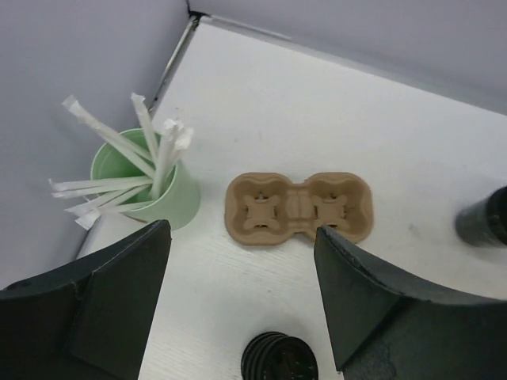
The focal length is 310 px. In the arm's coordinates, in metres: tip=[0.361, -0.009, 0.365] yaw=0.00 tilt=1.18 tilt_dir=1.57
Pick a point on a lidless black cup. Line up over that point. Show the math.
Lidless black cup: at (479, 223)
Where the gripper would land: (249, 269)
Offset right in the image ≈ 0.319 m
Offset up in the image ≈ 0.061 m
Image right, in the arm's axes = (cos(yaw), sin(yaw)) = (cos(0.00), sin(0.00)) = (1.000, 0.000)
Image up, in the arm's axes = (-sin(yaw), cos(yaw)) = (0.000, 1.000)
Move = offset right * image right + offset up * image up = 0.319 * (1.000, 0.000) + 0.061 * (0.000, 1.000) = (0.319, 0.061) m
Target = tip + move = (0.361, -0.009) + (0.319, 0.061) = (0.680, 0.052) m
Length of the move = sqrt(0.319^2 + 0.061^2) = 0.325 m
Lined up already (within 0.02 m)? 0.325 >= 0.02, so no
